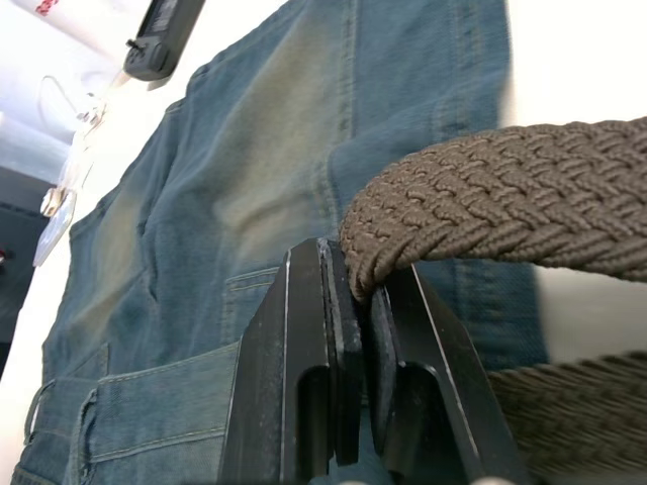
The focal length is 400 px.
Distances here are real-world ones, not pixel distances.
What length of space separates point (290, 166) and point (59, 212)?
0.696 meters

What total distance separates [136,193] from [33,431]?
282 mm

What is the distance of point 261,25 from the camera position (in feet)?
0.996

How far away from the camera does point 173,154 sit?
0.363 metres

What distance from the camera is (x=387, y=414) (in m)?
0.061

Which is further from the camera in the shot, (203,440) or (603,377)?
(203,440)

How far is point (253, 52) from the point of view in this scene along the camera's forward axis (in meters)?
0.299

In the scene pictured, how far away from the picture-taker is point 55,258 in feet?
2.229

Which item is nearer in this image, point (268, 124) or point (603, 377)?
point (603, 377)

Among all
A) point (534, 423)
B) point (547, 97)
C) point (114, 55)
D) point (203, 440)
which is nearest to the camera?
point (534, 423)

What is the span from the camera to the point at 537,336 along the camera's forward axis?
10.5cm

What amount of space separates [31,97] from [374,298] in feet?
2.852

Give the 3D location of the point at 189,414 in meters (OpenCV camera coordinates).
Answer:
(-0.067, 0.087, 0.193)

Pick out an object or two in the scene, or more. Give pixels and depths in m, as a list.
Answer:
- braided belt (506, 193): 0.059 m

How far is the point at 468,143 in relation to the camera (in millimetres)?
67

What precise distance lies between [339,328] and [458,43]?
0.463 ft

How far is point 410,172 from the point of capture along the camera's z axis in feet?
0.227

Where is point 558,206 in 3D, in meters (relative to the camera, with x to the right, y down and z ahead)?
(0.034, -0.005, 0.056)
